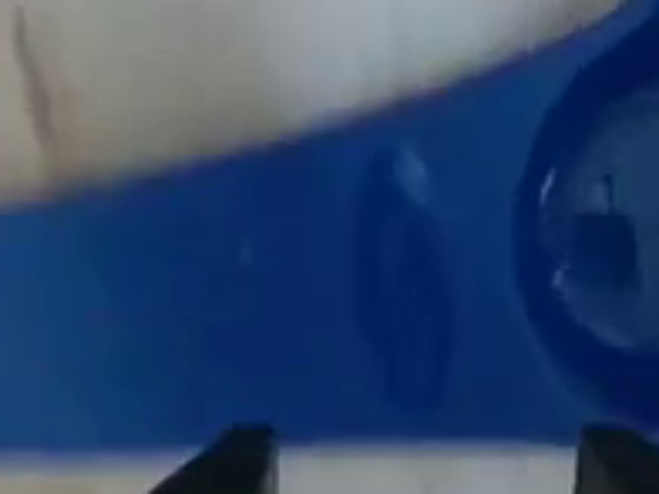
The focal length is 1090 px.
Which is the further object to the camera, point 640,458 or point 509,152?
point 509,152

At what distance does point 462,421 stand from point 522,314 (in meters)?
0.014

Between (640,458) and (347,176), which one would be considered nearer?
(640,458)

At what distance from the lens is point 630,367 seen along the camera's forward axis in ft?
0.425

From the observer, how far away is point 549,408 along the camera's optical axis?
4.91 inches

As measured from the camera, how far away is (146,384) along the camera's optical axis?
12.5 cm

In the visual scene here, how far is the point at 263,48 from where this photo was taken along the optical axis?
0.138 meters

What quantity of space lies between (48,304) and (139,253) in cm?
1.3

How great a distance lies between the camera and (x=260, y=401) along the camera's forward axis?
0.406 feet

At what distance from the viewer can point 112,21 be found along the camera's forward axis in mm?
135

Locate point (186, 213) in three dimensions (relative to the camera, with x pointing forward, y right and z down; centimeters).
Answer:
(12.2, -1.6, -0.4)

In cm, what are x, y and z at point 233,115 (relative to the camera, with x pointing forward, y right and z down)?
(13.8, -1.2, -1.6)

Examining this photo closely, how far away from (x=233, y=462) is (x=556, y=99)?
5.6 centimetres

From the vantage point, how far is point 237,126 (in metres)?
0.139

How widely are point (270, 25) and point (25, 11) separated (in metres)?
0.030

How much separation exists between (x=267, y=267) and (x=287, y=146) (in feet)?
0.044

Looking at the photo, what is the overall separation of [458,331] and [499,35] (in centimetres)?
4.2

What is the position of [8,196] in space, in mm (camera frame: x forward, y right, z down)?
(136, -40, -6)

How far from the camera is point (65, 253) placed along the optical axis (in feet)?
0.407

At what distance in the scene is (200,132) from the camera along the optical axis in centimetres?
13.8
